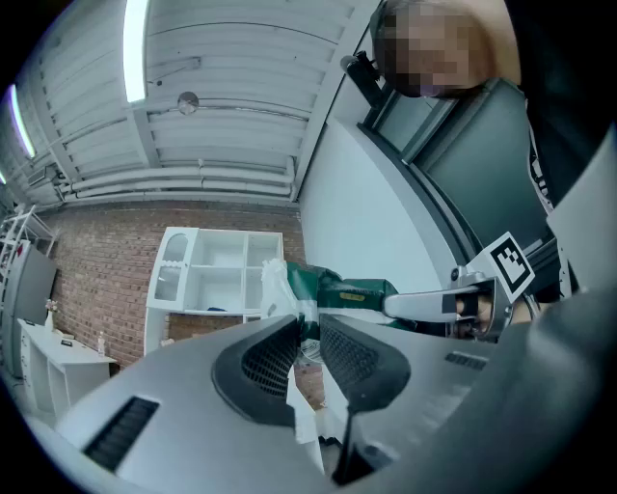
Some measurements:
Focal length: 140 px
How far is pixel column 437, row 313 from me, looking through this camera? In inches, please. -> 4.1 inches
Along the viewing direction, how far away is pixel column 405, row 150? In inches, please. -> 27.3 inches
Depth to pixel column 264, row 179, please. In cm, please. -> 135.1 centimetres
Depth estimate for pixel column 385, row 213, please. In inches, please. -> 24.0 inches
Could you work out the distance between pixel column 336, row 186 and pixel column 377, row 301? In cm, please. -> 99.9 centimetres
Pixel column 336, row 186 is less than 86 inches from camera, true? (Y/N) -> Y
